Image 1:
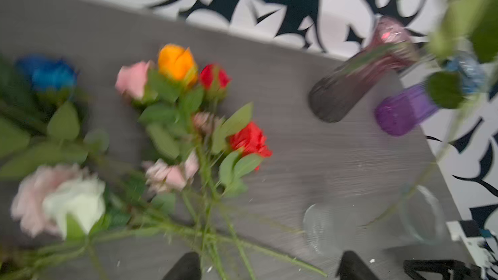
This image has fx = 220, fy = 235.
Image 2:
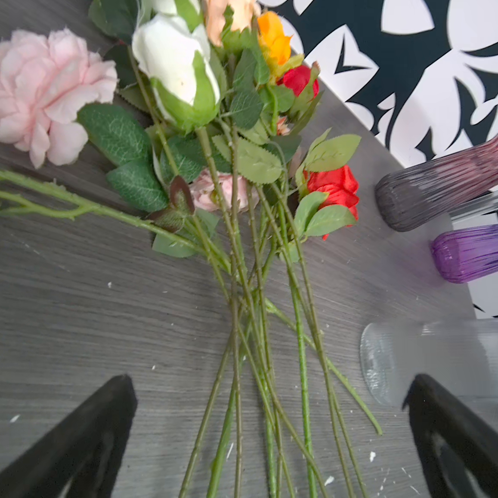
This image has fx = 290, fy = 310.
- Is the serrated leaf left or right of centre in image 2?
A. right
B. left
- A
